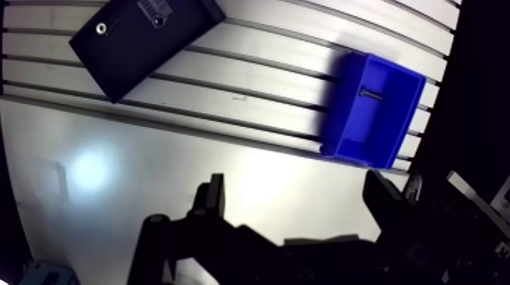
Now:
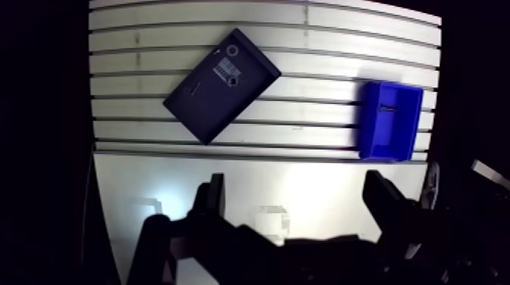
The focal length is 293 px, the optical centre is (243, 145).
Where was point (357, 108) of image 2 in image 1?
[328, 85]
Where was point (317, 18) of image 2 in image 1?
out of view
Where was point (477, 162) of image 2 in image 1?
[454, 174]
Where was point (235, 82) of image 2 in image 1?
[162, 24]
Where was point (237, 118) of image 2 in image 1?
[159, 72]
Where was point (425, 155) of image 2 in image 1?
[408, 163]
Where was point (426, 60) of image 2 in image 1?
[434, 43]
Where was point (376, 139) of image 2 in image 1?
[348, 131]
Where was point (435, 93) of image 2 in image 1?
[436, 88]
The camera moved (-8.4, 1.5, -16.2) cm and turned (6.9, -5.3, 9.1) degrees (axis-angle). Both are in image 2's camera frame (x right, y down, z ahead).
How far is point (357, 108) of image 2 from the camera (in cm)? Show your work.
Match in image 1: (328, 85)
Lens distortion: too large to triangulate
Depth by eye: about 58.4 cm
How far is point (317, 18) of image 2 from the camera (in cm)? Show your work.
Match in image 1: out of view, so can't triangulate
Depth by eye: about 53.1 cm
